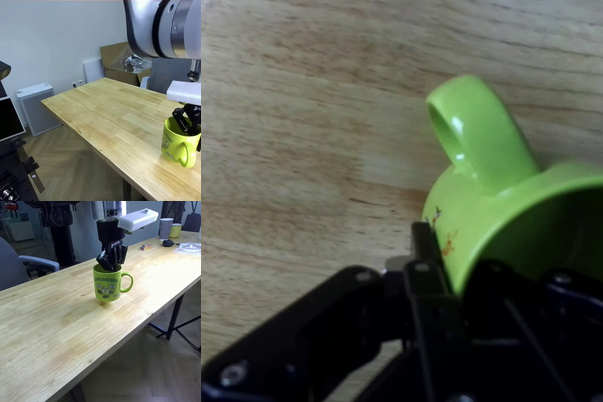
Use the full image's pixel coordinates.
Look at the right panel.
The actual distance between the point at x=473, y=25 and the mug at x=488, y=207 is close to thirteen centimetres.
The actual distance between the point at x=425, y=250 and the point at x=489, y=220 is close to three centimetres.
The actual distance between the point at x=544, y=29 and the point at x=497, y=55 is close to three centimetres.
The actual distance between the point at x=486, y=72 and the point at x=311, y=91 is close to nine centimetres.
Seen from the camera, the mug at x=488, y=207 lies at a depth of thirteen centimetres.
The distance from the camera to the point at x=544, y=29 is twenty-two centimetres.
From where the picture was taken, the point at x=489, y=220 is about twelve centimetres away.
